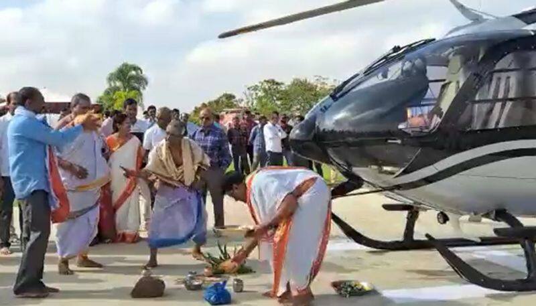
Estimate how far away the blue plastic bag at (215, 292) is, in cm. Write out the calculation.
Edges: (203, 295), (231, 295)
True size ≈ 22.4 cm
Size in pixels = 231 − 203 = 28 px
Focal length ≈ 730 px
Depth = focal length × true size / size in pixels = 730 × 22.4 / 28 = 584.0 cm
